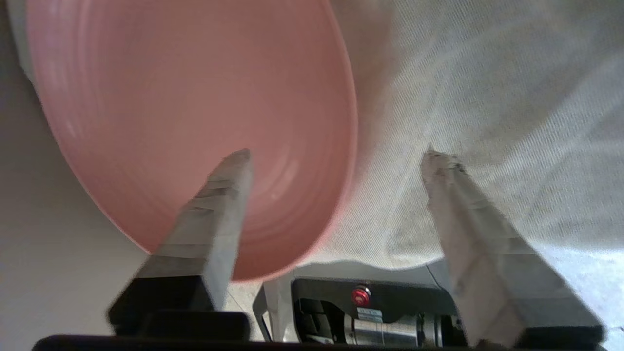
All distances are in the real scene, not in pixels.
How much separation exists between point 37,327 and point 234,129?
0.184 meters

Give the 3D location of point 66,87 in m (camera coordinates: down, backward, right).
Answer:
(-0.049, -0.172, -0.138)

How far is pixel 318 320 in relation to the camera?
544mm

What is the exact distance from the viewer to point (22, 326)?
19.3cm

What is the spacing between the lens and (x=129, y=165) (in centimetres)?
19.1

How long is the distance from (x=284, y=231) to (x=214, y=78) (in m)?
0.091

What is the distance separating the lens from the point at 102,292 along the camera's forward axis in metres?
0.233

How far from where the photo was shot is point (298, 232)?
0.167m

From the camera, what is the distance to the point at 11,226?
7.75 inches

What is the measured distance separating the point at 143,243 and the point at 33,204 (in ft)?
0.295

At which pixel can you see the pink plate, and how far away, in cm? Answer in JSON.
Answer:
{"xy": [195, 98], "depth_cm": 17.5}

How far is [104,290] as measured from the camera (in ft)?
0.766

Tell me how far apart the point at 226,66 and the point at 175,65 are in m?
0.032

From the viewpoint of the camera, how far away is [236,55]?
0.509 ft

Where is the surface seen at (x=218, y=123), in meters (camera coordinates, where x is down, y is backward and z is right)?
(-0.030, -0.176, -0.054)

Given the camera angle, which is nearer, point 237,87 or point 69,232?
point 237,87

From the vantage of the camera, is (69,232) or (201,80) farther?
(69,232)
